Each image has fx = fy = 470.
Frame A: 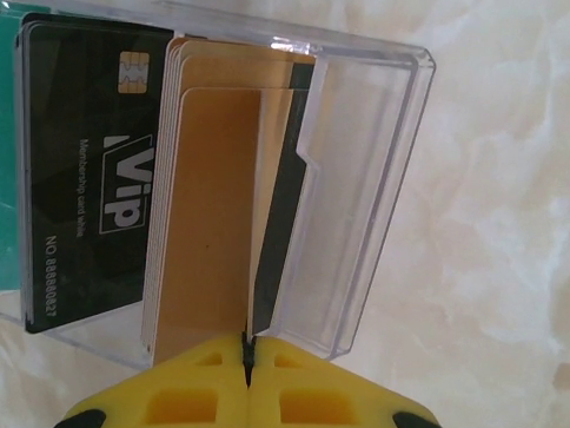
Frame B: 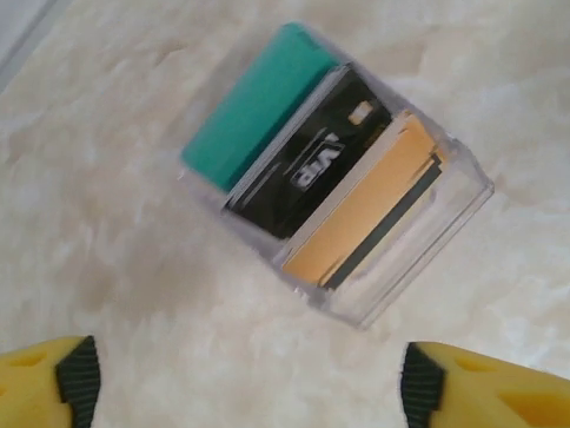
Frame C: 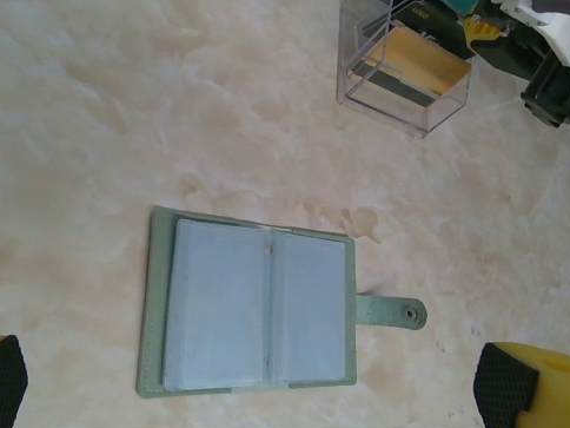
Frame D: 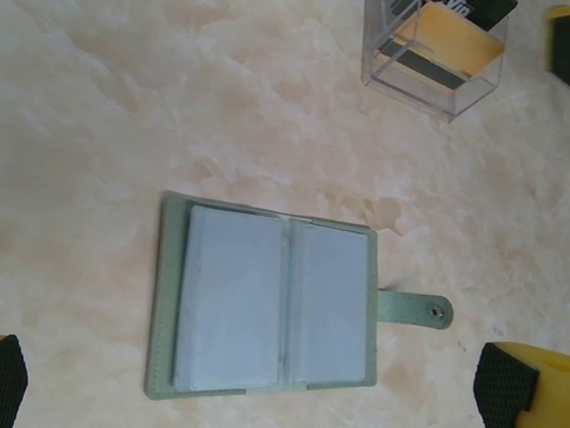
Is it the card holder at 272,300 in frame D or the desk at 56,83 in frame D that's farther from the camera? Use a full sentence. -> In terms of distance to the camera, between the card holder at 272,300 in frame D and the desk at 56,83 in frame D the larger belongs to the card holder.
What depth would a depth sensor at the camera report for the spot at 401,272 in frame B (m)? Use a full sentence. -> Relative to the camera, the spot at 401,272 in frame B sits at a depth of 0.260m.
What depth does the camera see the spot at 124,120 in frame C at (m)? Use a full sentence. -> The z-distance from the camera to the spot at 124,120 in frame C is 0.268m.
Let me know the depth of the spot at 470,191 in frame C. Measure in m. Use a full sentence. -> Relative to the camera, the spot at 470,191 in frame C sits at a depth of 0.466m.
